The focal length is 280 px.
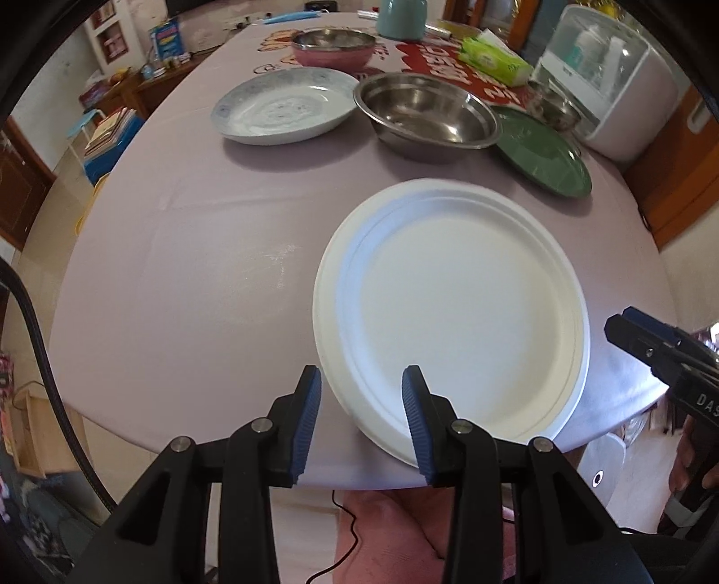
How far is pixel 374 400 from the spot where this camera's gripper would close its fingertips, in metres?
0.034

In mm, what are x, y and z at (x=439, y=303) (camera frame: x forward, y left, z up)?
(192, -58, 1)

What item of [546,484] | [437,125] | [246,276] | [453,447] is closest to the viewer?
[546,484]

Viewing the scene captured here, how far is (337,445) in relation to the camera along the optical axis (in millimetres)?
164

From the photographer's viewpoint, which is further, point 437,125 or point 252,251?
point 437,125

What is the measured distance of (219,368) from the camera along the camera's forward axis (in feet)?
0.577

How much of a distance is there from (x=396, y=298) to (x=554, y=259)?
0.152 metres

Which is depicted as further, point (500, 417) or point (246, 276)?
point (246, 276)

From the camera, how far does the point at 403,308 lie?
190 millimetres

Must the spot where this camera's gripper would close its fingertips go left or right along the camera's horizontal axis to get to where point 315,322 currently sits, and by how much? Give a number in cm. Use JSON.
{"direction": "left", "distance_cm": 2.6}

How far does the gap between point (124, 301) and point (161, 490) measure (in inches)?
8.70

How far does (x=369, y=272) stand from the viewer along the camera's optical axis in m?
0.195

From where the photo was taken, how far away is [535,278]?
0.208 metres

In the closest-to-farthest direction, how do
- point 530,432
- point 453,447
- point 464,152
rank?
point 453,447, point 530,432, point 464,152

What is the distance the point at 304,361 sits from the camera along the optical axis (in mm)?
181

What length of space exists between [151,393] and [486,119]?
0.406 meters

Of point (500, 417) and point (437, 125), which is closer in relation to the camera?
point (500, 417)

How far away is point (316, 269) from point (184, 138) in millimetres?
280

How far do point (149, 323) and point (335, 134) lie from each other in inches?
10.15

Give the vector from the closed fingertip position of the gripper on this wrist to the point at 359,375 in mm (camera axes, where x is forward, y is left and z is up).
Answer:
(30, -1, -7)

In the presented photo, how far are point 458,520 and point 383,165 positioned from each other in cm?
26.7

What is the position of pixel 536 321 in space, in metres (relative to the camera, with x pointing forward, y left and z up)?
(0.191, -0.144, -0.013)

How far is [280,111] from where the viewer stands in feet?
0.858

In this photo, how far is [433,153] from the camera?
22.2cm

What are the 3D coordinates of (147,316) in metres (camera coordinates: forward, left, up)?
(0.184, 0.178, -0.010)

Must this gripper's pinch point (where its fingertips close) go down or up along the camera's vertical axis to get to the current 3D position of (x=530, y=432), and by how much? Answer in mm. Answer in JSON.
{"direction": "down", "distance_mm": 53}

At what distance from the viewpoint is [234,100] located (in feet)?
0.831
